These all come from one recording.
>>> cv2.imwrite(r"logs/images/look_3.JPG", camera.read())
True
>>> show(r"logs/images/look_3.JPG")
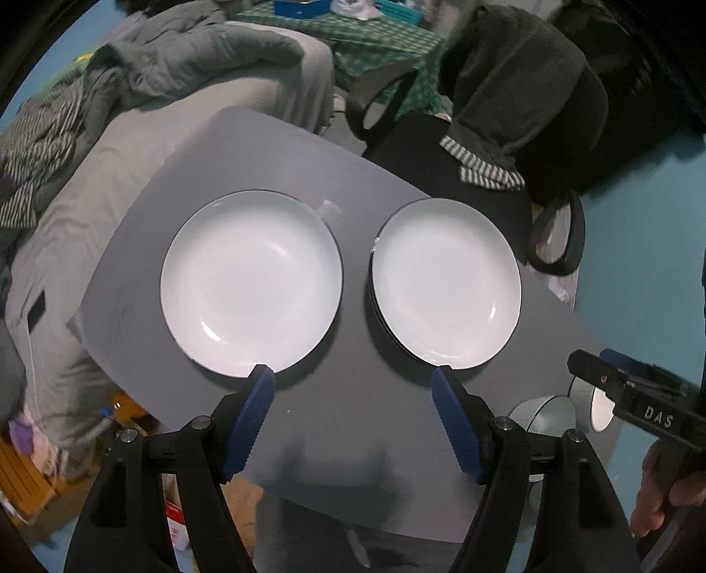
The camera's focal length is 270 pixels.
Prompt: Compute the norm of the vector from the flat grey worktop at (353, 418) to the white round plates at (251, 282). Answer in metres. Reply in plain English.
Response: About 0.156 metres.

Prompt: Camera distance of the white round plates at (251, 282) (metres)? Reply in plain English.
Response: Close to 0.235 metres.

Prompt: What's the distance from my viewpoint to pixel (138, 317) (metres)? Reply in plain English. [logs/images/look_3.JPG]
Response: I'd estimate 0.213 metres.

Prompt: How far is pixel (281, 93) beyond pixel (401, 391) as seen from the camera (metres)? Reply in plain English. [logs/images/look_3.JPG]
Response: It's 0.386 metres deeper.

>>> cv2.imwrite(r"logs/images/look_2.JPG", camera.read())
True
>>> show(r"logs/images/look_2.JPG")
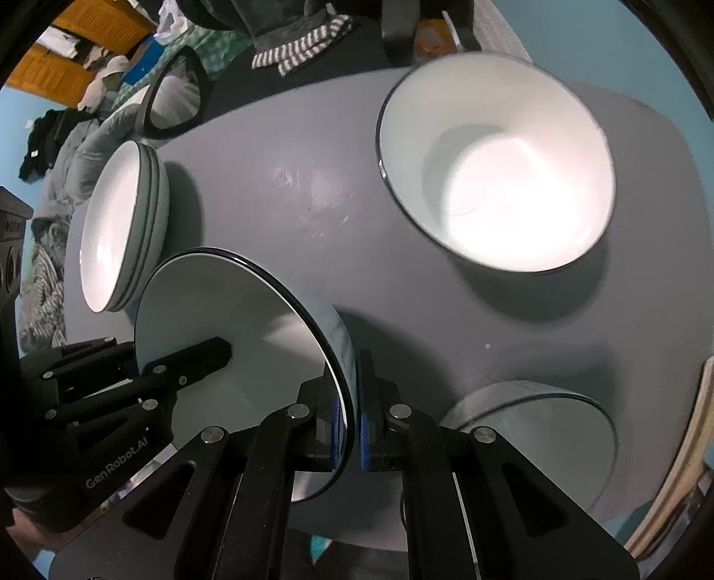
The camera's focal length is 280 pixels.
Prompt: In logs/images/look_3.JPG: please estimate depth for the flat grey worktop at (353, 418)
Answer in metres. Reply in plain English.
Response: I'd estimate 0.234 metres.

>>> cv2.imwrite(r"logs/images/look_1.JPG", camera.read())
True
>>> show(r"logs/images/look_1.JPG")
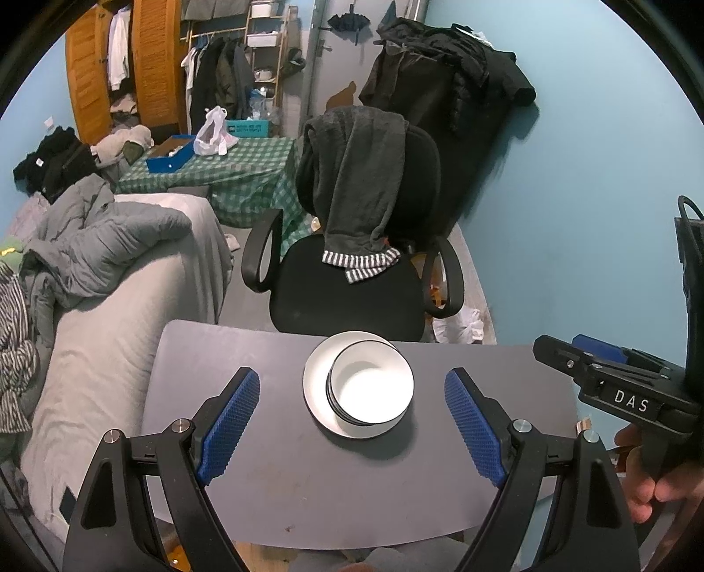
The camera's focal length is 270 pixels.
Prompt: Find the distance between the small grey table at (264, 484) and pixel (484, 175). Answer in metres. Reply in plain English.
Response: About 1.179 metres.

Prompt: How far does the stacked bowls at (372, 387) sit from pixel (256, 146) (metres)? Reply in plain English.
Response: I'd say 1.544 metres.

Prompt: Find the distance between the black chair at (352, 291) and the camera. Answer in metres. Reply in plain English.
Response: Depth: 0.789 metres.

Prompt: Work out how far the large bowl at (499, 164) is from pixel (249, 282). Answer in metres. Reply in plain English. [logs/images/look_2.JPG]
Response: Looks like 0.148 metres.

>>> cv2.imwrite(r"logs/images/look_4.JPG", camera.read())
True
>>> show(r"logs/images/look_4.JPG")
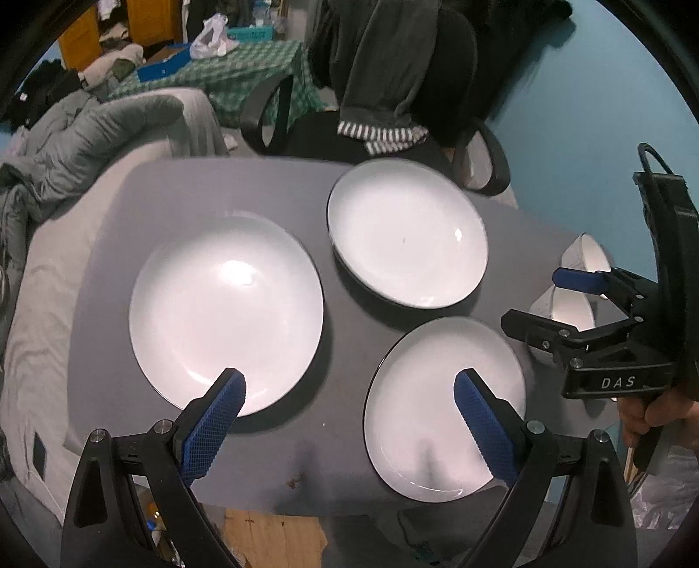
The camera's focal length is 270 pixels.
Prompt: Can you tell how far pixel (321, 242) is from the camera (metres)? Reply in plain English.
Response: I'd estimate 0.235 metres.

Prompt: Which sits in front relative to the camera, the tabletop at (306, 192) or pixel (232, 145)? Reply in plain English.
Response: the tabletop at (306, 192)

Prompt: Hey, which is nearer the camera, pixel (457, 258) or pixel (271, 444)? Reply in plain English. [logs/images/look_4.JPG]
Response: The nearer one is pixel (271, 444).

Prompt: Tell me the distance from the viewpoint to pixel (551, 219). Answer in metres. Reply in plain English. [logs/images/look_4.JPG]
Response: The depth is 0.557 metres.

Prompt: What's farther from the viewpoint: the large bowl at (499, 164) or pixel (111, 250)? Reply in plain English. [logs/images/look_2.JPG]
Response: My answer is pixel (111, 250).

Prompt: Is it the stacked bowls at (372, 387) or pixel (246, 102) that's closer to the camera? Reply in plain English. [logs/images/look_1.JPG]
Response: It's the stacked bowls at (372, 387).

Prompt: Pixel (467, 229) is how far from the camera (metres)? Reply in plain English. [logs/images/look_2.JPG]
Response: I'd say 0.136 metres.

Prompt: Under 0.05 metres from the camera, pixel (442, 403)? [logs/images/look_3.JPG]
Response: no

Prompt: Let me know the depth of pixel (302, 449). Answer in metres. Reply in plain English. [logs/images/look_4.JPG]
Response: 0.179 metres, roughly.

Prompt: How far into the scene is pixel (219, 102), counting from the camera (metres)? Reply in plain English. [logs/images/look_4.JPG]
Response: 0.949 metres from the camera.

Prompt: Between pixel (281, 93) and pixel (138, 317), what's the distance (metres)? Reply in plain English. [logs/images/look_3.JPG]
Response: Best guess: 0.763 metres.

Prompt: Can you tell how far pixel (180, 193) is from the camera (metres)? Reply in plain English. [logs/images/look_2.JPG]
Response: It's 0.208 metres away.

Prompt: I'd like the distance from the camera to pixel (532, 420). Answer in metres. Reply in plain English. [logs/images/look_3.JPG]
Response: Looks like 0.211 metres.

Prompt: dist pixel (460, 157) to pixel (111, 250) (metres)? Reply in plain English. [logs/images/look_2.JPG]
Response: About 0.349 metres, straight-line.

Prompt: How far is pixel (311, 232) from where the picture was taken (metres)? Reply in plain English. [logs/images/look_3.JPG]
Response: The camera is 0.236 metres from pixel (311, 232).

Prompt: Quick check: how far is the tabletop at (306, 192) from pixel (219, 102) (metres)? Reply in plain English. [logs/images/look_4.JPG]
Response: Around 1.237 metres.

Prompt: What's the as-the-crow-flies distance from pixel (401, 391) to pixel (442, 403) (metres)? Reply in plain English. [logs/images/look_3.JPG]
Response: Looks like 0.157 metres.

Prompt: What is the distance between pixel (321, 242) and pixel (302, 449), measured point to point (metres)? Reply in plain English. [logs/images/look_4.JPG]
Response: The distance is about 0.174 metres.

